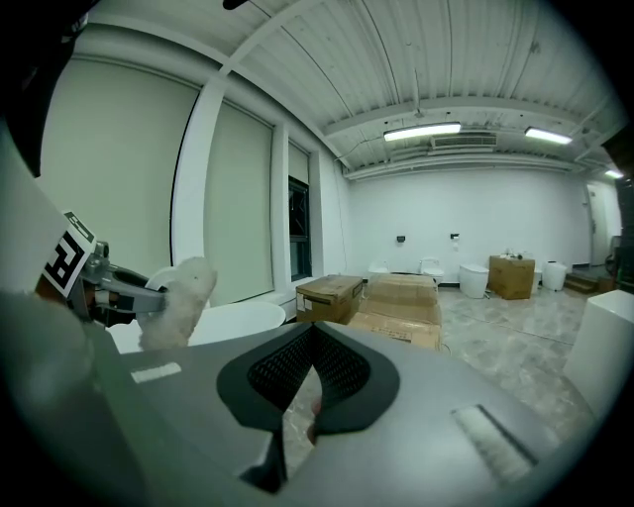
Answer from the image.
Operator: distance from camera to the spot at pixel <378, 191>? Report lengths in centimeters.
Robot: about 294 cm
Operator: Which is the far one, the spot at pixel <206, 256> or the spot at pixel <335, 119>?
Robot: the spot at pixel <335, 119>
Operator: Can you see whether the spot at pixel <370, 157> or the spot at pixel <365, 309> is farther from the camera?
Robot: the spot at pixel <370, 157>
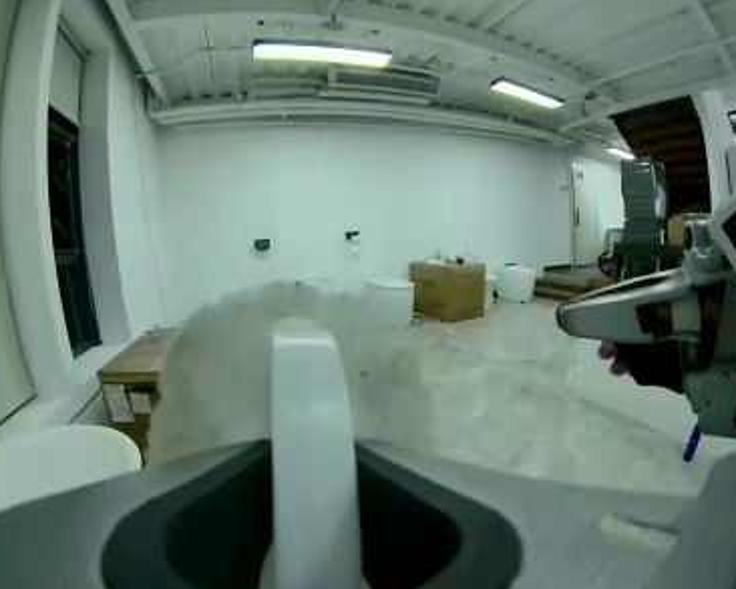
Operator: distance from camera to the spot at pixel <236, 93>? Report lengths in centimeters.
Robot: about 275 cm
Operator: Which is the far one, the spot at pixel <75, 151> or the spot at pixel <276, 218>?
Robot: the spot at pixel <276, 218>
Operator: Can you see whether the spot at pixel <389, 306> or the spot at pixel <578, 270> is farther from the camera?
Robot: the spot at pixel <578, 270>
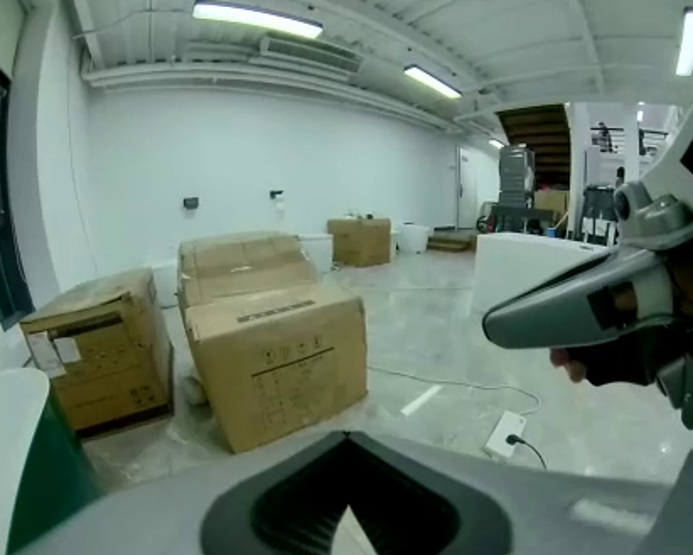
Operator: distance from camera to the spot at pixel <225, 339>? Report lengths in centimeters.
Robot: about 60 cm
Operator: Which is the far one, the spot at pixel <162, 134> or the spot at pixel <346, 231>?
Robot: the spot at pixel <346, 231>
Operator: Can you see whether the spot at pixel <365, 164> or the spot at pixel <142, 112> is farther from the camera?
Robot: the spot at pixel <365, 164>
